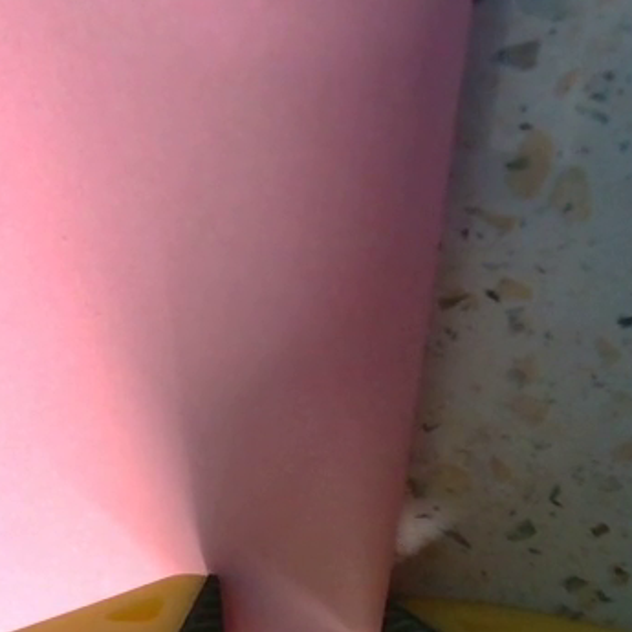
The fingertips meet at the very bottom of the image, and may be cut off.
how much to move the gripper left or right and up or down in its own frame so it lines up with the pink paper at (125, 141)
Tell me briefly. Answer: You'd move 20 millimeters left and 58 millimeters up.
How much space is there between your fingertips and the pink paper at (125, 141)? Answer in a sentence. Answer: Right now, the pink paper is 62 millimeters from the gripper tips.
